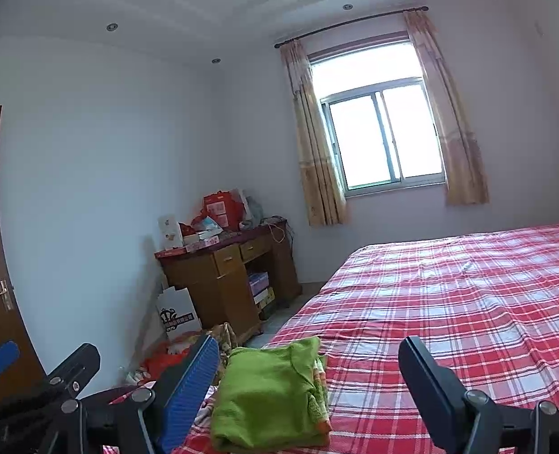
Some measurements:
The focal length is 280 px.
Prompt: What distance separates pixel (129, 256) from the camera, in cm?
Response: That's 175.2 centimeters.

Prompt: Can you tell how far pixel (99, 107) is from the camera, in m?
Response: 1.611 meters, roughly.

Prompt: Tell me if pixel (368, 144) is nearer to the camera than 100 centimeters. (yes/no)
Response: no

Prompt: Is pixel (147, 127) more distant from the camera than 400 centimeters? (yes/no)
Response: no

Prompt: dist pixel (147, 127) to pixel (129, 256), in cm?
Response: I get 106.5 centimeters.

